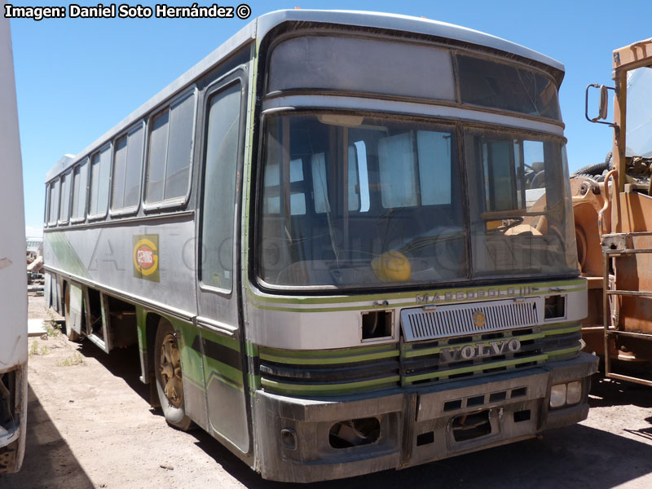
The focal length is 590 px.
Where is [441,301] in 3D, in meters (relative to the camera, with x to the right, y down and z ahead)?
(0.73, 0.37, 3.74)

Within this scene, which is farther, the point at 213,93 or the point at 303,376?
the point at 213,93

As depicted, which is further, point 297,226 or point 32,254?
point 32,254

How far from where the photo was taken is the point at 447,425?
12.4 feet

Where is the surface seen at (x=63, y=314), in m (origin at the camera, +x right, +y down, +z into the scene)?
(-4.75, 1.27, 10.62)

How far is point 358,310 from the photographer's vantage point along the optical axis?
11.4ft

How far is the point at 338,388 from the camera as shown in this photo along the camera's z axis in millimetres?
3426

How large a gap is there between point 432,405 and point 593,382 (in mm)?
3944

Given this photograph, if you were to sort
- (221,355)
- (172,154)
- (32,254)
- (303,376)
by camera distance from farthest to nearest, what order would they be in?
(32,254)
(172,154)
(221,355)
(303,376)

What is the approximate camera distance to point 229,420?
397 centimetres

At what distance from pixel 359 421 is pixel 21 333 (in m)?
1.98

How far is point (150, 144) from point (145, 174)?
0.97 ft

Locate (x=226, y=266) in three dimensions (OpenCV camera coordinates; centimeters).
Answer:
(-66, 14, 389)

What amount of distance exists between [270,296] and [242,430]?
3.20 feet

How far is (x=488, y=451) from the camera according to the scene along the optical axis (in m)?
4.77

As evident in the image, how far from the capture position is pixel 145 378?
18.7ft

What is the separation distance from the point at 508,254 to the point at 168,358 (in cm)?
316

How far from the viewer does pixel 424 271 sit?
3.75m

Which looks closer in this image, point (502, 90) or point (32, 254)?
point (502, 90)

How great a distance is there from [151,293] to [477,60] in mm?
3391

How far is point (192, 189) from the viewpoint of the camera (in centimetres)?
454

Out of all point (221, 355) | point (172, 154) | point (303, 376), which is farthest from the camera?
point (172, 154)

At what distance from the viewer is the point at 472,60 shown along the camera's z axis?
13.3ft
